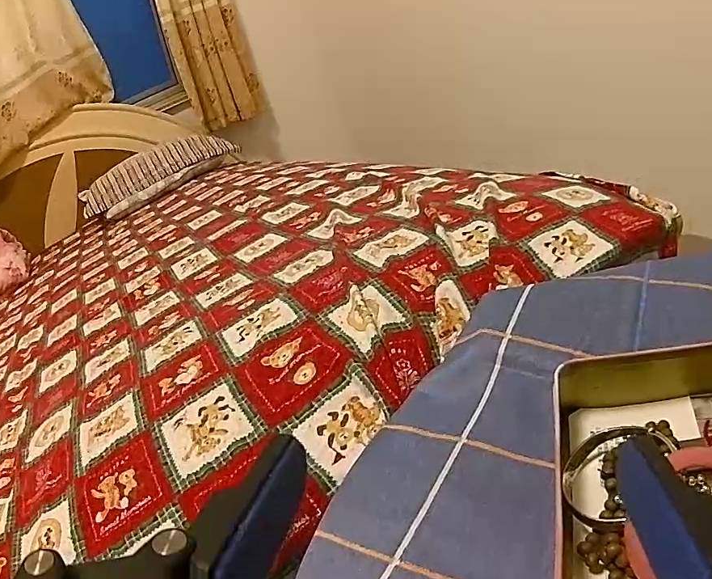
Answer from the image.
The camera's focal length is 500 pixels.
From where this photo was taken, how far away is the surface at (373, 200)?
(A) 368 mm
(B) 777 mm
B
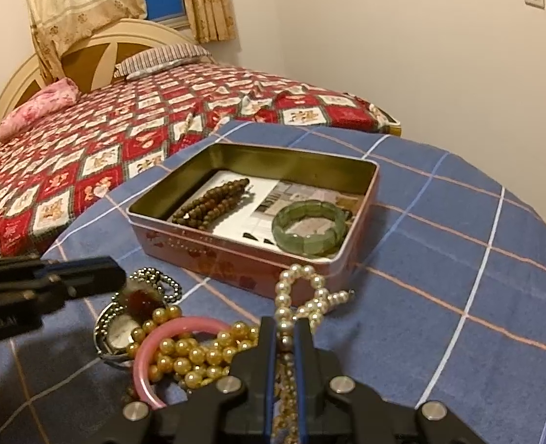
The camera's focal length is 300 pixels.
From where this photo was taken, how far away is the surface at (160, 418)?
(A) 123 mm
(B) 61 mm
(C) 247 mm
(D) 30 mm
B
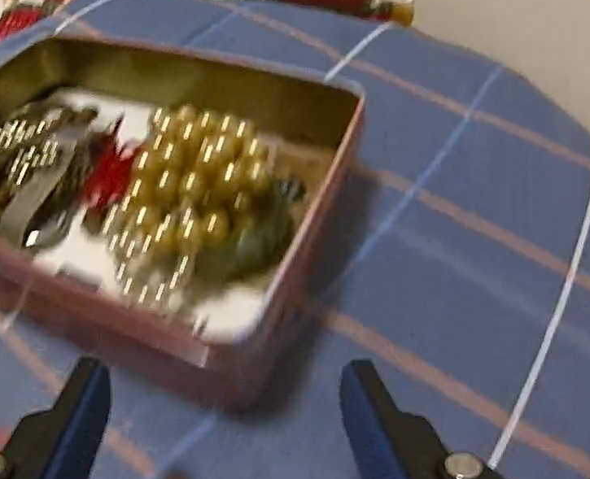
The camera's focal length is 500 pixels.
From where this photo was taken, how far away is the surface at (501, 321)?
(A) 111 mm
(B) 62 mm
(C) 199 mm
C
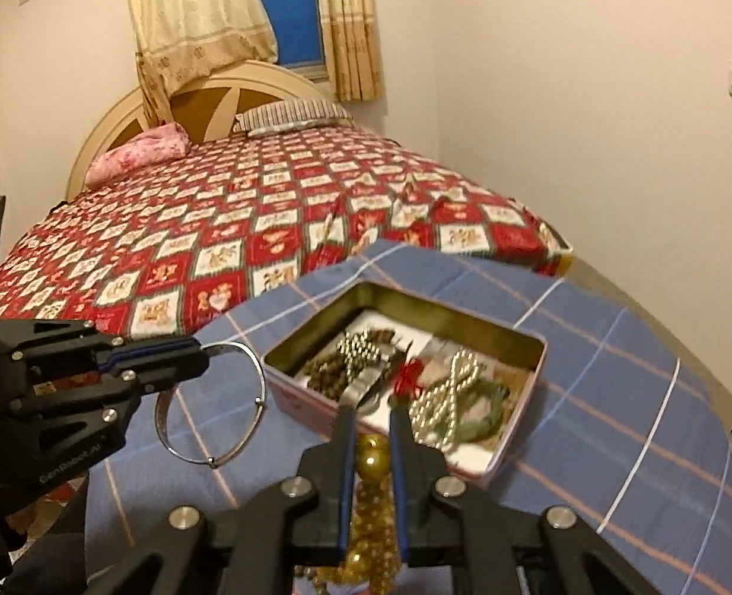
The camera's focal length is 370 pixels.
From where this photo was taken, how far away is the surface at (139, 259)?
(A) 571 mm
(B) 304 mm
A
